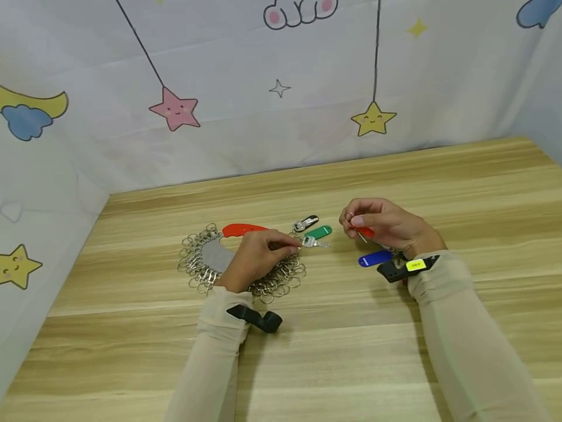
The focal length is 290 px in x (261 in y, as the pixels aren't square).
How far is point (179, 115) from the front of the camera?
0.59 meters

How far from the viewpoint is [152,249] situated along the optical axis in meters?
0.58

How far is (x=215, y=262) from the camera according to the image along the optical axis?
0.54 meters

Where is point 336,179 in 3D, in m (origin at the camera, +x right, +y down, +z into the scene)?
(0.120, -0.076, 0.634)

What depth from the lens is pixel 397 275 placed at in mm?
405

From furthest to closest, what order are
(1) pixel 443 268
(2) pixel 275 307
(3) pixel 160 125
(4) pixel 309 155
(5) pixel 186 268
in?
(4) pixel 309 155 > (3) pixel 160 125 > (5) pixel 186 268 > (2) pixel 275 307 > (1) pixel 443 268

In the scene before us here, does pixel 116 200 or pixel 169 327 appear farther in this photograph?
pixel 116 200

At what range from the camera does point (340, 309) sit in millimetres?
453

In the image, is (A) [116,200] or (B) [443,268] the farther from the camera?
(A) [116,200]

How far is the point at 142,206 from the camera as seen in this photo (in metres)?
0.69

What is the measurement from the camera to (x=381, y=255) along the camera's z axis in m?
0.51

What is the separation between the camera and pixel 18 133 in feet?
1.76

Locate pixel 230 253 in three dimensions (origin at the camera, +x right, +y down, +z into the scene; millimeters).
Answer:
(-98, 92, 551)

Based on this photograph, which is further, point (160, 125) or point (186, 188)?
point (186, 188)

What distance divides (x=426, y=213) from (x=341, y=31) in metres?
0.38

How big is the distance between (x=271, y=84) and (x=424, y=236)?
400mm

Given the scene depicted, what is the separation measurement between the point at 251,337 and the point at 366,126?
0.52m

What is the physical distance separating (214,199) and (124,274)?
0.26 metres

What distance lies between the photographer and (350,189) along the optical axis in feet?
2.00

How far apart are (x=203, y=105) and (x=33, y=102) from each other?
0.34 metres

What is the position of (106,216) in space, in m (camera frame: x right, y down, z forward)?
(-0.426, 0.014, 0.680)

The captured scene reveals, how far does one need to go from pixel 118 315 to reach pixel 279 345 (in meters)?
0.29

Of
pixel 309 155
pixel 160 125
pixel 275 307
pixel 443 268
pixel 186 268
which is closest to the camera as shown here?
pixel 443 268
